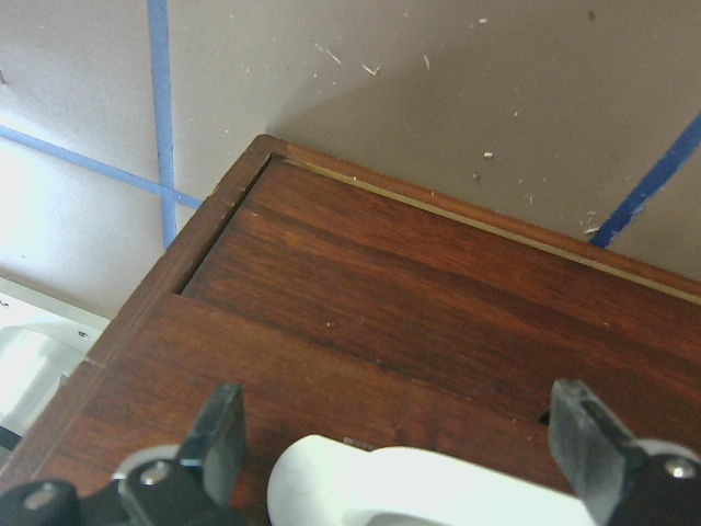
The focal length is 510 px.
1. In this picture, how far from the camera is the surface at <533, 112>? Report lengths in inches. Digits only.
8.7
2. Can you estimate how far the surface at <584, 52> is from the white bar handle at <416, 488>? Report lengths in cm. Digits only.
17.3
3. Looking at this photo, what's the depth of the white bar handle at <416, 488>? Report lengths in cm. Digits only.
16.8
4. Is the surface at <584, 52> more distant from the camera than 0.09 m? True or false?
true
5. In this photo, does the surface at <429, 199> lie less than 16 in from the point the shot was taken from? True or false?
true
